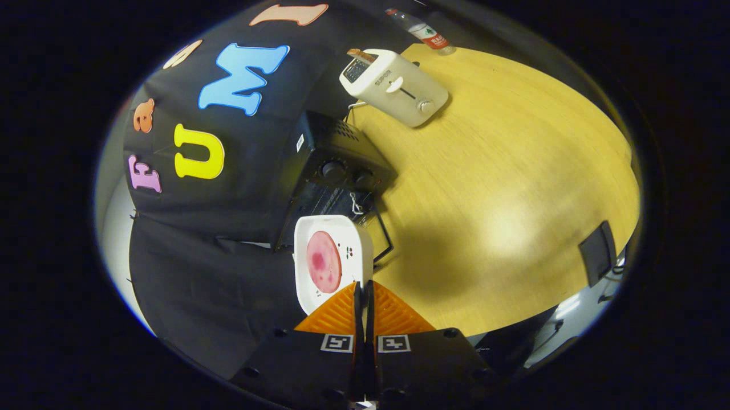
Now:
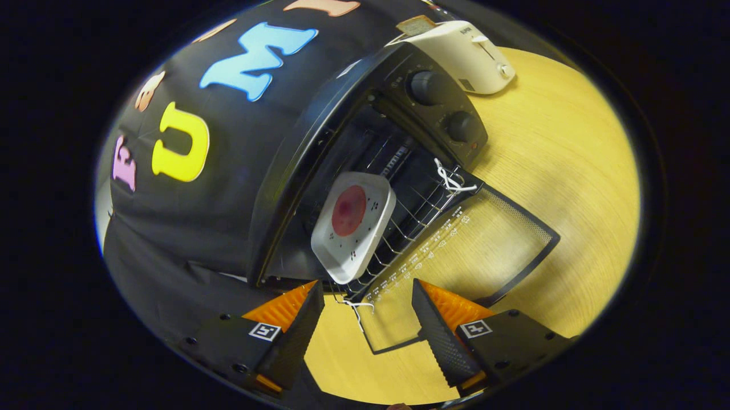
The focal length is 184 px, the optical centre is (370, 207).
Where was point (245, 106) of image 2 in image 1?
[245, 119]
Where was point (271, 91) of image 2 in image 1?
[264, 106]
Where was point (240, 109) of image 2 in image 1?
[242, 122]
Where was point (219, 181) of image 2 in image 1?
[238, 176]
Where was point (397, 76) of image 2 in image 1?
[315, 167]
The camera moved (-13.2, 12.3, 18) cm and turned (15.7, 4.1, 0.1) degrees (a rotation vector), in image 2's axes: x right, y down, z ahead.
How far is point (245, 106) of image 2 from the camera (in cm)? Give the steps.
Same point in image 1: (245, 119)
Lens distortion: too large to triangulate
Estimated depth ≈ 38.2 cm
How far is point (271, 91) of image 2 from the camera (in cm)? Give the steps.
Same point in image 1: (264, 106)
Lens distortion: too large to triangulate
Estimated depth ≈ 39.0 cm
